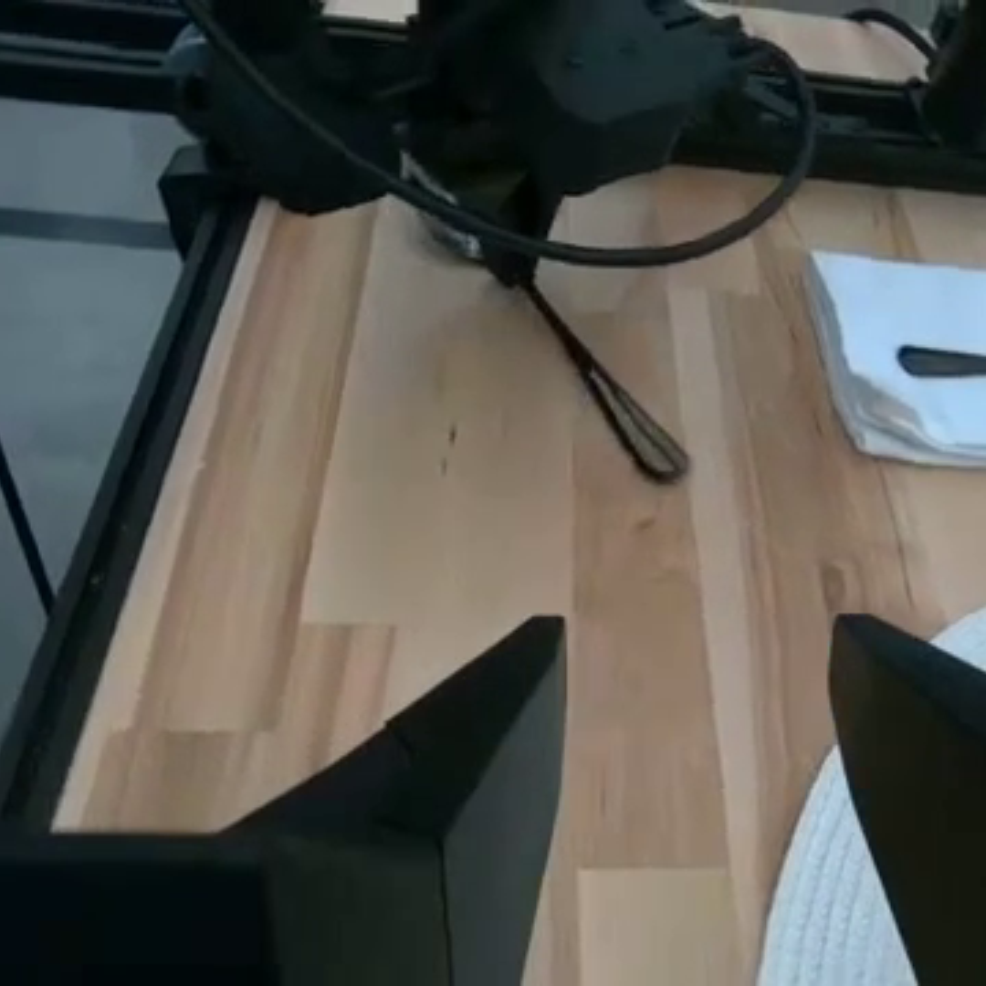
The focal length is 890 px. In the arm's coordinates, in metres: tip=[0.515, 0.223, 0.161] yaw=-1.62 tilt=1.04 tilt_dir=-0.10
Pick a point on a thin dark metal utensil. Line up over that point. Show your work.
Thin dark metal utensil: at (606, 384)
Where the gripper would land: (597, 945)
Error right in the picture ≈ 0.000 m
Error up in the picture ≈ 0.205 m
Picture right, in the arm's axes = (cos(yaw), sin(yaw)) = (cos(-1.62), sin(-1.62)) = (-0.049, -0.999)
Picture up, in the arm's axes = (-sin(yaw), cos(yaw)) = (0.999, -0.049)
Move = error right * picture right + error up * picture up = 0.000 * (-0.049, -0.999) + 0.205 * (0.999, -0.049) = (0.205, -0.010) m
Target = tip + move = (0.515, 0.223) + (0.205, -0.010) = (0.720, 0.213) m
Length of the move = sqrt(0.205^2 + (-0.010)^2) = 0.205 m
Lined up before the move (within 0.02 m)? 0.205 >= 0.02, so no
